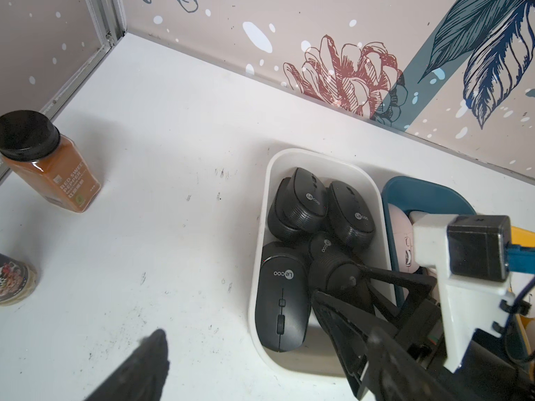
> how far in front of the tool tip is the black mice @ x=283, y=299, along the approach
Looking down the gripper's axis, the fingertips are behind the black mice @ x=283, y=299 by 110 millimetres.
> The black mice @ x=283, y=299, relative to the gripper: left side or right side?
Measured against the claw, the black mice @ x=283, y=299 lies right.
